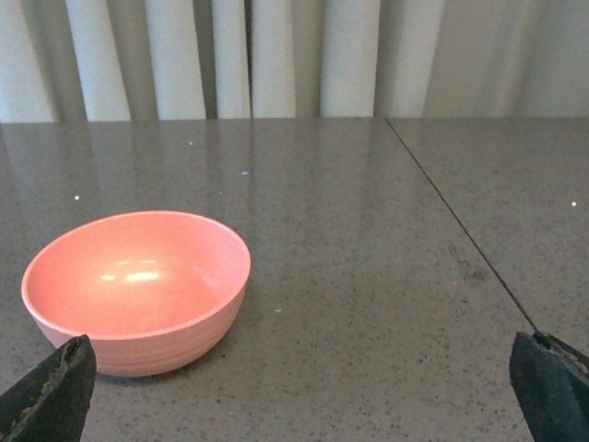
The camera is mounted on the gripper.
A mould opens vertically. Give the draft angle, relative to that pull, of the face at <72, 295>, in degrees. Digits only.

23

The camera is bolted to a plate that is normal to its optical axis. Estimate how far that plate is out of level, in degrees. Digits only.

61

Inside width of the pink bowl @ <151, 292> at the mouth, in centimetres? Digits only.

13.3

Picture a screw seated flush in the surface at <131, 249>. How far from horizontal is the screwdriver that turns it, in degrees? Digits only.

18

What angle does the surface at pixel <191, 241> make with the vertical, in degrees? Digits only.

10

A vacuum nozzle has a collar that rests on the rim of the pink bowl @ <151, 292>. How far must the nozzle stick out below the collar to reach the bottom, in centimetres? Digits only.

5.3

